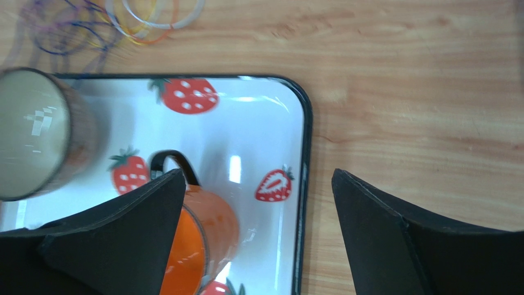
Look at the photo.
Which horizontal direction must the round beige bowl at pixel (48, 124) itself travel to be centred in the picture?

right

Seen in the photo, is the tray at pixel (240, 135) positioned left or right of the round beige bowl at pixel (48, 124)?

right

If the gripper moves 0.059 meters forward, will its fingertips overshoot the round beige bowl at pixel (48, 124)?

no

